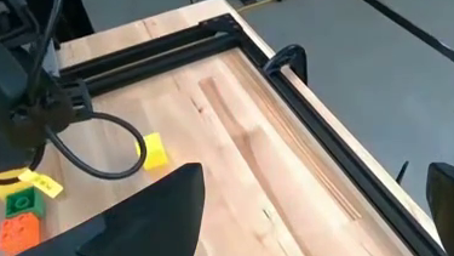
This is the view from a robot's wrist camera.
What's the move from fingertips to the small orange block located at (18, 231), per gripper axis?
Left: 29.8 centimeters, down: 21.4 centimeters, forward: 25.3 centimeters.

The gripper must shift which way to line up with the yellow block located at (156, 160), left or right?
Left.

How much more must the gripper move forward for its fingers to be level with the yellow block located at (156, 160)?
34.6 centimeters.

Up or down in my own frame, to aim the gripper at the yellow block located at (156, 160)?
Down.

